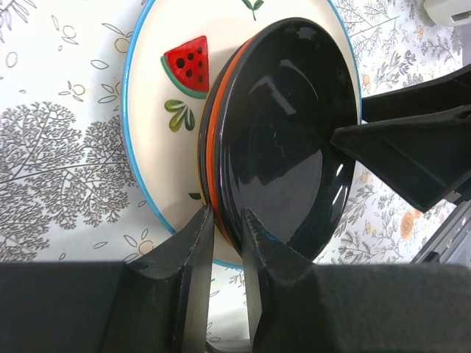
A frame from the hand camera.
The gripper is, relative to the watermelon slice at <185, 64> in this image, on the right.
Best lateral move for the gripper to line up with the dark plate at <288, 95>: right.
